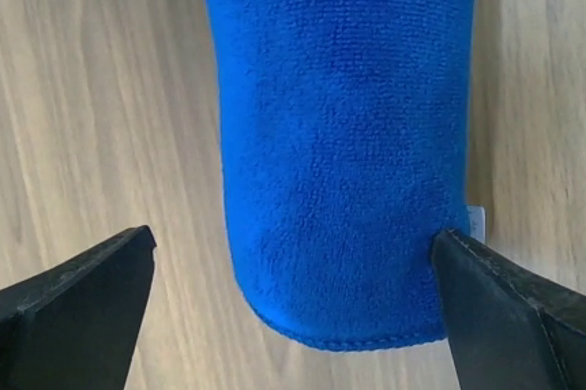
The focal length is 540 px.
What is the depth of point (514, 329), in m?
0.09
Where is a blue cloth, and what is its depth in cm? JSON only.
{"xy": [341, 4], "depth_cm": 13.4}
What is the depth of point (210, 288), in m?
0.23
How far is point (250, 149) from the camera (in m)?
0.15
